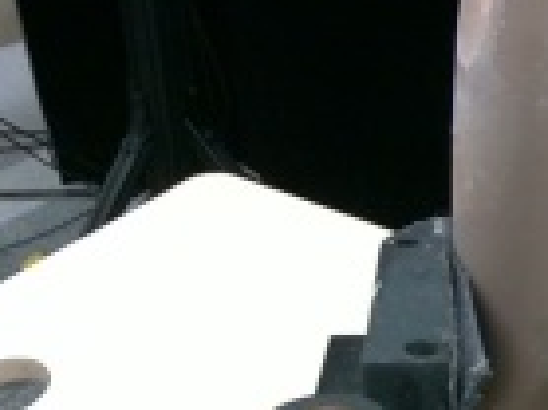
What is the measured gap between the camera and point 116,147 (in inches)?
63.14

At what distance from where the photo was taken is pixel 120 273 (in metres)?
0.591

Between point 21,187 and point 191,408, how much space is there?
4.960ft

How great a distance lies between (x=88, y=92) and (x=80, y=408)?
3.642 ft

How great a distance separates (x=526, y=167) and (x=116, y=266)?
530 millimetres

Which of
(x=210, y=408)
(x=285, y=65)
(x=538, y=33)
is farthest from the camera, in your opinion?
(x=285, y=65)

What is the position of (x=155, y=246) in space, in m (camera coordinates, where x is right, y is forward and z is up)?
(-0.077, 0.617, -0.029)

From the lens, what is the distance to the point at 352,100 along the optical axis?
1.335m

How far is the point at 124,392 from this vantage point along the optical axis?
490mm

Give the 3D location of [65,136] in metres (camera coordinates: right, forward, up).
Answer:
(-0.343, 1.568, 0.116)

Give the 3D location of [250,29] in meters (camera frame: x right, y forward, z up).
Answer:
(-0.031, 1.411, 0.279)

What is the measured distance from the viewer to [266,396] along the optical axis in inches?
18.84

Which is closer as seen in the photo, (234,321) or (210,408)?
(210,408)

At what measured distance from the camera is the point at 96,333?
0.537m

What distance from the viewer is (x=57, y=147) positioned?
5.170 feet

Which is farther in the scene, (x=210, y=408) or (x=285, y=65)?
(x=285, y=65)

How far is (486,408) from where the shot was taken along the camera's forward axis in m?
0.100

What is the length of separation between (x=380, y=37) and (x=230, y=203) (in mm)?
656

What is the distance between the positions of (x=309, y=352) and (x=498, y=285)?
42.3 cm

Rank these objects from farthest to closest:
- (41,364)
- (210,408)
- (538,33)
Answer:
(41,364) > (210,408) > (538,33)

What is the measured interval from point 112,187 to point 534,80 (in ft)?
4.727

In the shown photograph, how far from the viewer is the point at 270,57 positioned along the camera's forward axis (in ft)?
4.618
